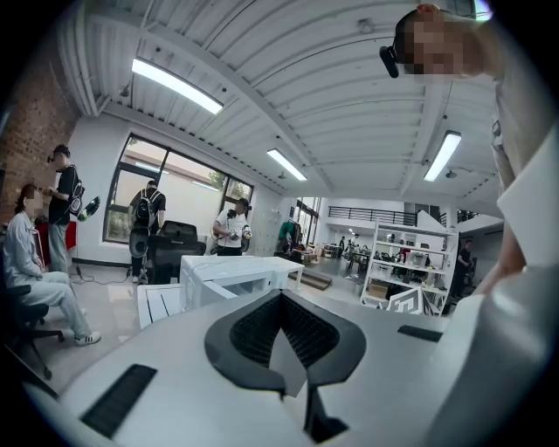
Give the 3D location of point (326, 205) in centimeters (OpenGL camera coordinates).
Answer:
(198.9, 84.1, -534.6)

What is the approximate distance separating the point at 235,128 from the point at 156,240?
221.9cm

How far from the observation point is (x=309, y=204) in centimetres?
505.4

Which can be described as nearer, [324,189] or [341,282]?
[341,282]

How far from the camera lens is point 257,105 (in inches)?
50.19

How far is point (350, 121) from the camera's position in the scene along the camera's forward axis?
1.42 meters

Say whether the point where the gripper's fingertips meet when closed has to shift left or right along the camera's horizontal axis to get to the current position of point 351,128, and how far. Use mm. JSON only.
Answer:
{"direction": "right", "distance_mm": 1060}

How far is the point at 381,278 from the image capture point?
2.36m

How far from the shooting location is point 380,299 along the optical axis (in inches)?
90.86

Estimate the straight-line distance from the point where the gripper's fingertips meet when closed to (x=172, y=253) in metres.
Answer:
1.26

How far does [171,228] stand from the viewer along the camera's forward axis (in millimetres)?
923

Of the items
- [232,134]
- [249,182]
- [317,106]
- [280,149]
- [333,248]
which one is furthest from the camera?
[333,248]

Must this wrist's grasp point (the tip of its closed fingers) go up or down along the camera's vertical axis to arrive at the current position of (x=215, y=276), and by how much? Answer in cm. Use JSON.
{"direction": "down", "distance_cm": 12.5}

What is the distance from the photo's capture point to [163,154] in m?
2.14

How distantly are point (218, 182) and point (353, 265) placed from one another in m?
5.71

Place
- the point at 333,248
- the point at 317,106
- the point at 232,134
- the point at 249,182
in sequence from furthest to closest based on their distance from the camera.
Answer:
the point at 333,248
the point at 249,182
the point at 232,134
the point at 317,106

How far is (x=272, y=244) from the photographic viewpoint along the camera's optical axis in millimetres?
4791

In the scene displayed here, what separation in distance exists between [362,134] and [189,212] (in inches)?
150.70

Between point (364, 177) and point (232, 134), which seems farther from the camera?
point (364, 177)

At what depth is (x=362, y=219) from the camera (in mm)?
4928

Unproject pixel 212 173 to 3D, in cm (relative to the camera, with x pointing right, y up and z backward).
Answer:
(-176.8, 139.8, -317.4)

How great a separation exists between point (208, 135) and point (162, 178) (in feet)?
4.46

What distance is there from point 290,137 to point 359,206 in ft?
14.67

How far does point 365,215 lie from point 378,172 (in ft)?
9.61

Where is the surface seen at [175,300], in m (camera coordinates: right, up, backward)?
(-0.536, -0.393, -0.528)

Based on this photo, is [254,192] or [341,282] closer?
[341,282]

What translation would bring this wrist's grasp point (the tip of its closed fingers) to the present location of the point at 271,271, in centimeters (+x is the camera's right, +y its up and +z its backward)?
(-4.7, -17.7, -52.2)
